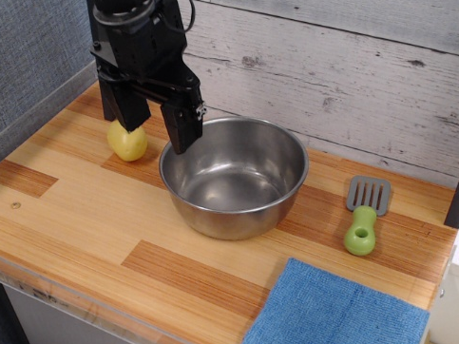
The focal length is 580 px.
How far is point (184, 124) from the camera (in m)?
0.405
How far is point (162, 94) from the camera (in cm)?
40.6
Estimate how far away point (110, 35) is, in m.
0.385
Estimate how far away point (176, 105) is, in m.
0.390
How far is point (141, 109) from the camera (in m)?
0.462
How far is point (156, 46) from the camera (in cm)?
39.0
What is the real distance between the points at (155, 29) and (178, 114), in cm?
5.7
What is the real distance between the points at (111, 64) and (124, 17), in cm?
5.8
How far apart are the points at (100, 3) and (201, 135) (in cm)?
12.0
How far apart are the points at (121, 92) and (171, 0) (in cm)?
8.5
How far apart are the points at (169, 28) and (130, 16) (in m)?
0.041
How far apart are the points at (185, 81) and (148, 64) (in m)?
0.031
